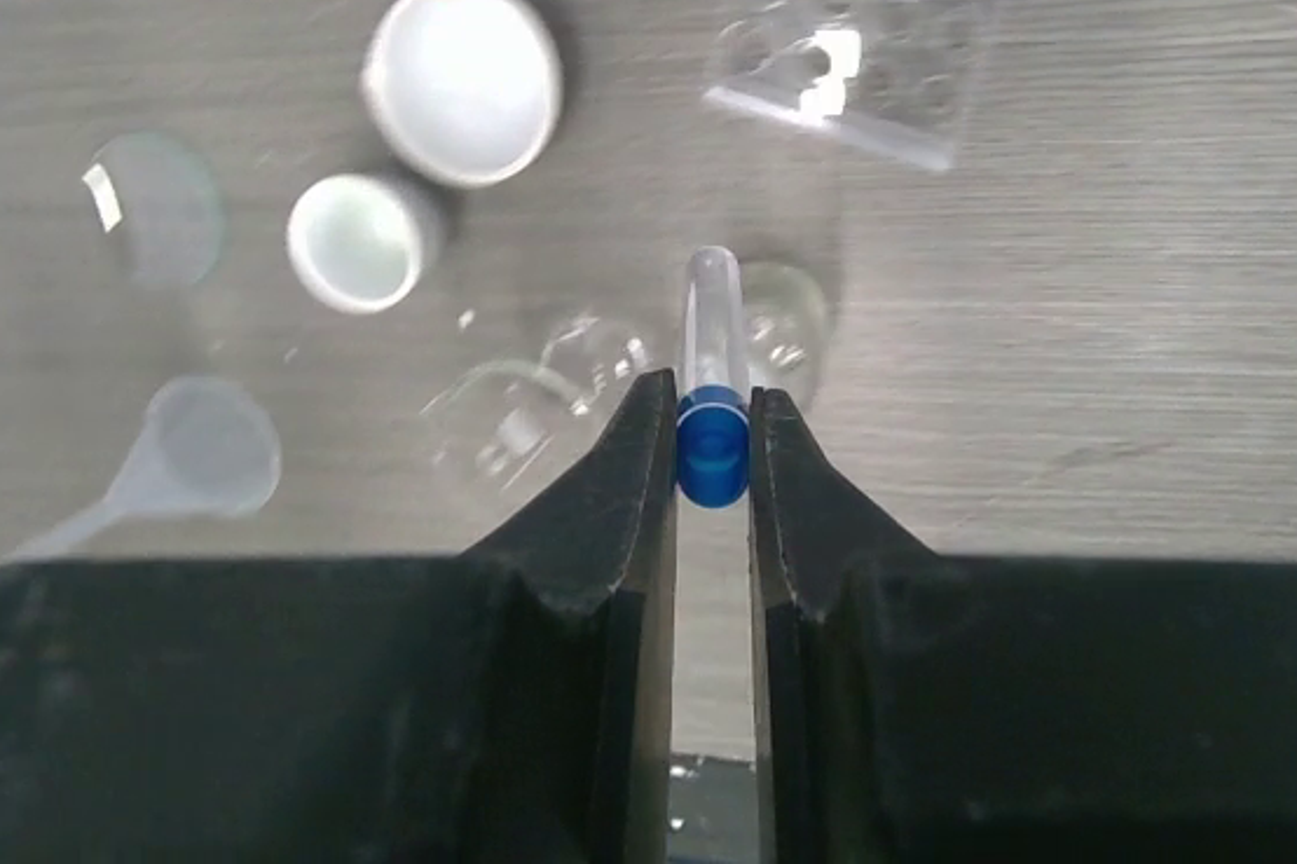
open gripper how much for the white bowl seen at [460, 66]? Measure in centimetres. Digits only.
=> 6.5
